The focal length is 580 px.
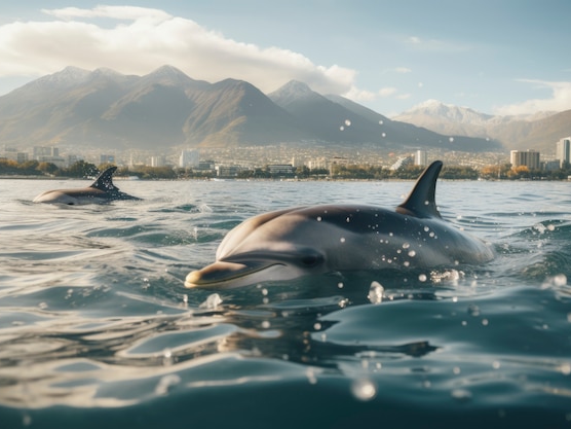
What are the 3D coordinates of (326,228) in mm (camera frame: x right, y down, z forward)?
(502, 178, 7192)

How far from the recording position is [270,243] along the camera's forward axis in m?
6.68

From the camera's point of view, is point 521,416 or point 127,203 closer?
point 521,416

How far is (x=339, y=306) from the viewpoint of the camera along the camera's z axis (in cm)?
585

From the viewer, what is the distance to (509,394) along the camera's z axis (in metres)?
3.46

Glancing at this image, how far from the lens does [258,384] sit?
3.58m

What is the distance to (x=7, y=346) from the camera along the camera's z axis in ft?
14.6

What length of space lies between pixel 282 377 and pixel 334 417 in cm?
62

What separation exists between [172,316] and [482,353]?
2.77m

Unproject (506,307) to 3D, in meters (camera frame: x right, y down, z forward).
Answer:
(2.25, 0.94, 5.91)

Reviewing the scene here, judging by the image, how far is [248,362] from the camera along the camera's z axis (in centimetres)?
398

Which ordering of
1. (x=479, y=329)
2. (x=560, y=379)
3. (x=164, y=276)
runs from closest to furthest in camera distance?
(x=560, y=379) < (x=479, y=329) < (x=164, y=276)

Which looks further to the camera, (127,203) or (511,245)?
(127,203)

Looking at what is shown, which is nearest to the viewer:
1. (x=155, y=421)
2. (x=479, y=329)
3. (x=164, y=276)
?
(x=155, y=421)

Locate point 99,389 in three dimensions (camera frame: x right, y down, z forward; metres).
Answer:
(-1.11, 1.04, 3.48)

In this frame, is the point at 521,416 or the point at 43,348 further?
the point at 43,348

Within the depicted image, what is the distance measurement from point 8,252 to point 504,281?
27.2 feet

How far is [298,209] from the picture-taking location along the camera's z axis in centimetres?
750

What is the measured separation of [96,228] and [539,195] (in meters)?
40.7

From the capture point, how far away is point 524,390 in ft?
11.6

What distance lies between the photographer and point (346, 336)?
473 centimetres

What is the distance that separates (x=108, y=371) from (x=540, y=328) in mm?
3614

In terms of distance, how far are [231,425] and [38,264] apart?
22.5ft
